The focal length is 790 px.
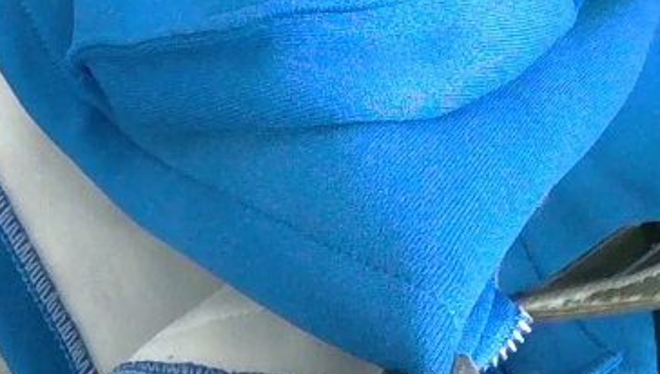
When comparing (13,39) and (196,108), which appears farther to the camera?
(13,39)

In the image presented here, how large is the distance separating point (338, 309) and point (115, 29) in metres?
0.09

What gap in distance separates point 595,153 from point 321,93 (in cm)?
25.8

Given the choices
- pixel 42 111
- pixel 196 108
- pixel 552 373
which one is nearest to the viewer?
pixel 196 108

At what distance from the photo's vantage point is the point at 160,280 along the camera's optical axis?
278 millimetres

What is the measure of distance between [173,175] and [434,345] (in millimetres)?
80

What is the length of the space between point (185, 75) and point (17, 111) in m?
0.12

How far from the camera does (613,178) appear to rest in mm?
371

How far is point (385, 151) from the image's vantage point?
5.93 inches

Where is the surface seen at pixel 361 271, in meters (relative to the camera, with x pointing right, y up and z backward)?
(0.006, -0.015, -0.139)

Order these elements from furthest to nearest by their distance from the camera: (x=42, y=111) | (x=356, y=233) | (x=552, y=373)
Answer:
(x=552, y=373) > (x=42, y=111) > (x=356, y=233)

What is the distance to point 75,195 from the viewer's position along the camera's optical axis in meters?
0.27

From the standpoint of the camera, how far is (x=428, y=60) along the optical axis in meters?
0.16

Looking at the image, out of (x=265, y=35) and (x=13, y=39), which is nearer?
(x=265, y=35)

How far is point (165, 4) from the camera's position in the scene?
0.592 ft

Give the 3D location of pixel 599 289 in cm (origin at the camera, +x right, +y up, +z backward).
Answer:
(6.8, -2.6, -19.0)

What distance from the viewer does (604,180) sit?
1.210ft

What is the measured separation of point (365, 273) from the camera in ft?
0.46

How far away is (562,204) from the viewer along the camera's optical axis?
35.7 cm

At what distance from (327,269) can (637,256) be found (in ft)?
0.41

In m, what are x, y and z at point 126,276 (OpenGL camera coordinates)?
(-0.067, -0.031, -0.274)

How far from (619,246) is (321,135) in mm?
124

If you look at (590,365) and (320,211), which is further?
(590,365)
